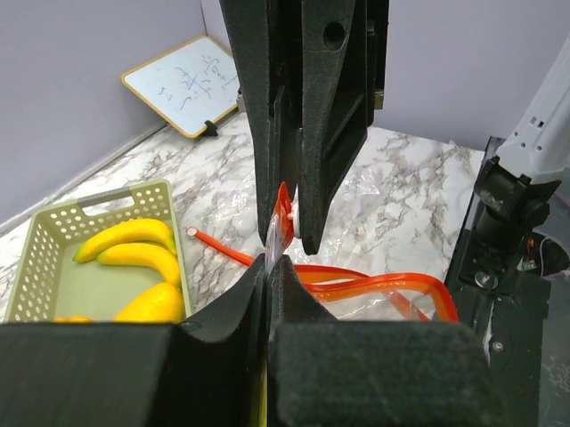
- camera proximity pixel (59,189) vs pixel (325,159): pixel (325,159)
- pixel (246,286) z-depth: 0.104 metres
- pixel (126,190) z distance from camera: 0.556 metres
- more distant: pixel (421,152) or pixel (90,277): pixel (421,152)
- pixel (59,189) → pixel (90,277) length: 0.290 metres
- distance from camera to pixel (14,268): 0.562 metres
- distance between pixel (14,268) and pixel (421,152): 0.773 metres
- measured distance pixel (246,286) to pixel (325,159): 0.067 metres
